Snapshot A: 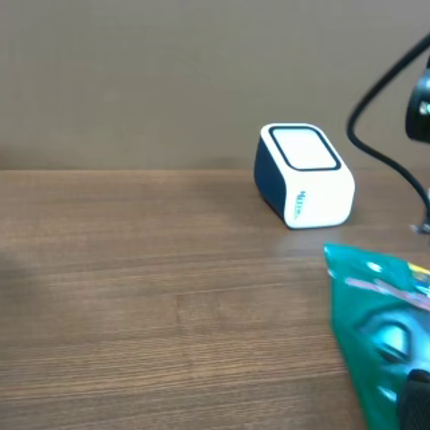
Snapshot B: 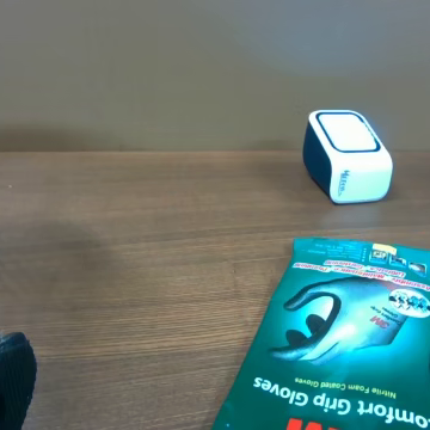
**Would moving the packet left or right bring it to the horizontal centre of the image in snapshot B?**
left

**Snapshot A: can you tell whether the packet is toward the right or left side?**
right

